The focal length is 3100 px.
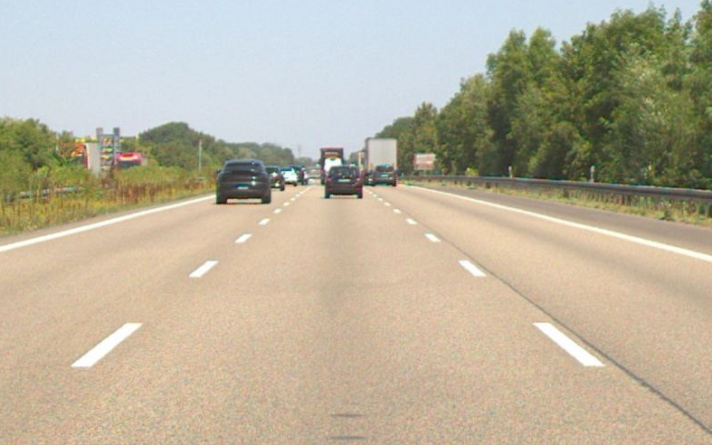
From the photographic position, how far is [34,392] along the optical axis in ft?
66.1

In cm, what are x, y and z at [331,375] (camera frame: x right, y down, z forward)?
(-17, 105, 2137)

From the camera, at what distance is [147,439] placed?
1689 cm

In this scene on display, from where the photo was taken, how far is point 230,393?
65.8 ft

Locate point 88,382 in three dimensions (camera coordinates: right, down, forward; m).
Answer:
(-1.82, 1.08, 21.05)

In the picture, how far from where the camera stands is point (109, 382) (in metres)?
21.1

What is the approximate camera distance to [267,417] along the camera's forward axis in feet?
59.8

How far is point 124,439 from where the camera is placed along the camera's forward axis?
16859 mm

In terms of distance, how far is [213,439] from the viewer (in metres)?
16.8

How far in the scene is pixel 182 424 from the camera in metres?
17.7

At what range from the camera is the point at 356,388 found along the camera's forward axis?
2036 centimetres

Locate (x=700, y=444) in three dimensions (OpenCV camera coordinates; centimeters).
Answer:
(185, 118, 1661)
